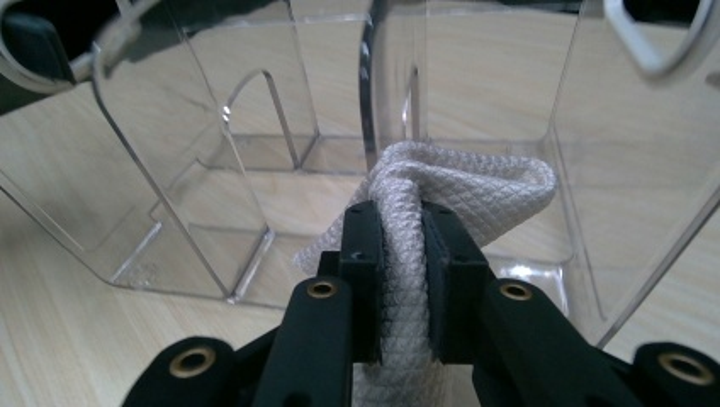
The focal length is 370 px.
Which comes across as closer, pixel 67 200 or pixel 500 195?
pixel 500 195

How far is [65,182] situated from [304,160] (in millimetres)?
189

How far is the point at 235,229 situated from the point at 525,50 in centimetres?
30.2

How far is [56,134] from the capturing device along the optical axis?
1.109ft

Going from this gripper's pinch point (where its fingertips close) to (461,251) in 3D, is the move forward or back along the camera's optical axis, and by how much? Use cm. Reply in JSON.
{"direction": "back", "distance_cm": 3.9}

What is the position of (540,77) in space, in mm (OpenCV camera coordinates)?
(150, -105, 302)

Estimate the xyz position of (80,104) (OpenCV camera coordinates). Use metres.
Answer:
(-0.289, -0.105, 0.380)

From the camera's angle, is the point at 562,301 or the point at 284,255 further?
the point at 284,255

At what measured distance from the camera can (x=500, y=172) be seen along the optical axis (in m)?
0.121

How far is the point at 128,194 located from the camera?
0.853ft

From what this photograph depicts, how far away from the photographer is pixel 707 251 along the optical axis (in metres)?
0.171

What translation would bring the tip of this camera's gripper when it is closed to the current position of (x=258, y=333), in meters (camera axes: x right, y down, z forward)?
(-0.055, 0.052, 0.059)

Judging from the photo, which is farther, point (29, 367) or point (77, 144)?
point (77, 144)

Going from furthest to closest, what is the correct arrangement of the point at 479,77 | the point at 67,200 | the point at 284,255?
the point at 479,77, the point at 67,200, the point at 284,255

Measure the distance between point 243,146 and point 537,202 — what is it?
0.231 m

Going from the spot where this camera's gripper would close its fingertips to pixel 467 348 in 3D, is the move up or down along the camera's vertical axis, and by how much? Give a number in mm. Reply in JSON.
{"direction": "down", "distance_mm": 21}

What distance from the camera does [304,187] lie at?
0.241 m

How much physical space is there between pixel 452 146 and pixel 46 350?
0.830 feet

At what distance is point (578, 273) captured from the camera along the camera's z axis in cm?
17.1

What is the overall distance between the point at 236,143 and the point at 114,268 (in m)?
0.124

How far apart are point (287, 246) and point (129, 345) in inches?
3.47

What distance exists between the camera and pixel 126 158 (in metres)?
0.293

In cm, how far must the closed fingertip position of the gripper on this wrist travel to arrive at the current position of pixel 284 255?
10.5

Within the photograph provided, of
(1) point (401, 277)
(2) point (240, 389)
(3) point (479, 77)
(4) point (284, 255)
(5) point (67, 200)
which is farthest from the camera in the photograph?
(3) point (479, 77)

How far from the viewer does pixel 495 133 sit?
0.839 feet

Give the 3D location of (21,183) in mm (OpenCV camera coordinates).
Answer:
(-265, -16, 288)

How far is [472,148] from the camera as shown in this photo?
247 mm
